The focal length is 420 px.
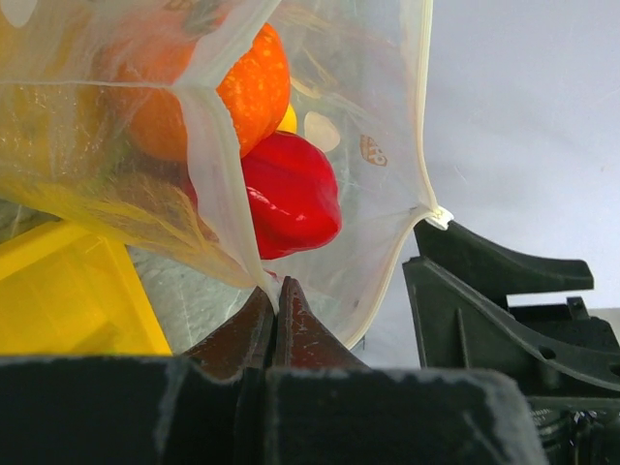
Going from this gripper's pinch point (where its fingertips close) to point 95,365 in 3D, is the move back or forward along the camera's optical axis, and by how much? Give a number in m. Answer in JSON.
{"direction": "back", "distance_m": 0.116}

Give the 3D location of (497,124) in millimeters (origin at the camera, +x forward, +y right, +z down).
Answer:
(496, 220, -127)

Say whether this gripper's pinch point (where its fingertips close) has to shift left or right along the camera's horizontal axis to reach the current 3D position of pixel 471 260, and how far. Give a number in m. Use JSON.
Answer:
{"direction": "right", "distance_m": 0.111}

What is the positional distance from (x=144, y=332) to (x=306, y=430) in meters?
0.304

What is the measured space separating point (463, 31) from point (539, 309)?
0.360 meters

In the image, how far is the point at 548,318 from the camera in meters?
0.264

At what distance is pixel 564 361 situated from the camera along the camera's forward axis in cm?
20.4

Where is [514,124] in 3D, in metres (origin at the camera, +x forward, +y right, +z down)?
(0.484, 0.235, -0.124)

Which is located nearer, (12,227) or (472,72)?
(12,227)

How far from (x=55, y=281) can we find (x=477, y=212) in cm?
46.9

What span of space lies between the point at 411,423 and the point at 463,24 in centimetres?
55.2

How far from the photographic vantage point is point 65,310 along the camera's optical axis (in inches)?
12.19

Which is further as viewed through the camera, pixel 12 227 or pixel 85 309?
pixel 85 309

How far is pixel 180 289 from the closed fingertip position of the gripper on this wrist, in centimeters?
27.4

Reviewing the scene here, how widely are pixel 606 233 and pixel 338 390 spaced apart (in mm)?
532

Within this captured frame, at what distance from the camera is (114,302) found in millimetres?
313

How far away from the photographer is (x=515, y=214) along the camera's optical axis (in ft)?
1.675

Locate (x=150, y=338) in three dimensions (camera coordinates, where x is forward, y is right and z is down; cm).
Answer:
(30.6, -11.8, 7.9)

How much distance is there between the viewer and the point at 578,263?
0.277 metres

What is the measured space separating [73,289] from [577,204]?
507mm

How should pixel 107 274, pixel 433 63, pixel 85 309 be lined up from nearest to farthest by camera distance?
pixel 107 274
pixel 85 309
pixel 433 63

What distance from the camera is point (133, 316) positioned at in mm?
300

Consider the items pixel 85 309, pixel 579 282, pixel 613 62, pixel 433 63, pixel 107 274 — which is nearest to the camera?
pixel 579 282

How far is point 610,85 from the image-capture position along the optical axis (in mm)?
422

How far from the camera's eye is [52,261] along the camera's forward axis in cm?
29.6

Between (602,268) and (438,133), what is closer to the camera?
(602,268)

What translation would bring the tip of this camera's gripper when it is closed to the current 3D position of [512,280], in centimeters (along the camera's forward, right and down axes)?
(11.7, 13.8, 1.2)
